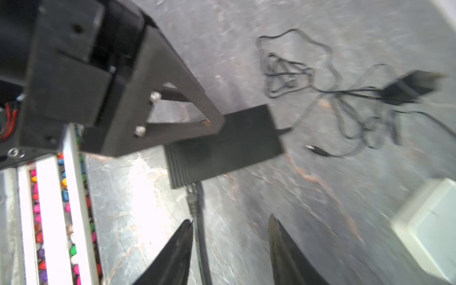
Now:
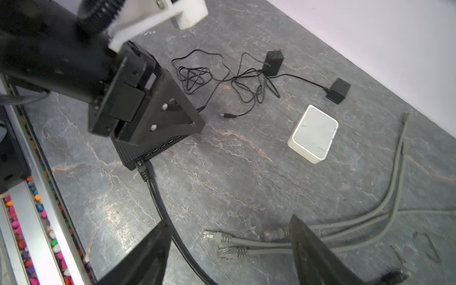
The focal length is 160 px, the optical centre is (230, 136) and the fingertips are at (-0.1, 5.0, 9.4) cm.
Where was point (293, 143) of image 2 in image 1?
[408, 234]
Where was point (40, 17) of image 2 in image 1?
out of view
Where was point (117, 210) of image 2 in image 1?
[150, 239]
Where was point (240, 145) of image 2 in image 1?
[324, 203]
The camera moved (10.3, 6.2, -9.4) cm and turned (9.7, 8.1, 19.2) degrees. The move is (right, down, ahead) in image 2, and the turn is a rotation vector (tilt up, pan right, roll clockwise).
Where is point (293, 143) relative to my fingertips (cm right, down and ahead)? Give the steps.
Match in image 1: (408, 234)
Lens distortion: small
With the camera's turn undone = (408, 234) rotated by (-9.7, -8.1, -19.2) degrees = (399, 197)
Parallax in x = 399 − 293 = 106 px
Pixels from centre = 399 − 230 = 169 px
Depth = (focal length × move right − pixels from centre × move ahead) / parallax = (160 × 10.3 − 169 × (-9.4)) / 106 = (1648 − (-1588.6)) / 106 = 3236.6 / 106 = 30.5 cm
Right of the camera = (x − centre x) × depth / focal length = (293 − 230) × 30.5 / 160 = 12.0 cm
Down from the camera = (y − centre y) × depth / focal length = (143 − 136) × 30.5 / 160 = 1.3 cm
Offset = (right, down, depth) − fingertips = (12.0, 1.3, 30.5) − (-0.1, 5.0, 9.4) = (12.1, -3.7, 21.1) cm
Between the fingers? no
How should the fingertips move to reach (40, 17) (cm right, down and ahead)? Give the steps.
Match in image 1: out of view, so can't triangulate
Estimated depth ≈ 9.8 cm
Right of the camera ≈ -11.7 cm
Down from the camera ≈ -6.9 cm
Offset = (right, down, depth) − fingertips = (-11.7, -6.9, 9.8) − (-0.1, 5.0, 9.4) = (-11.6, -11.9, 0.4) cm
Between the fingers? no
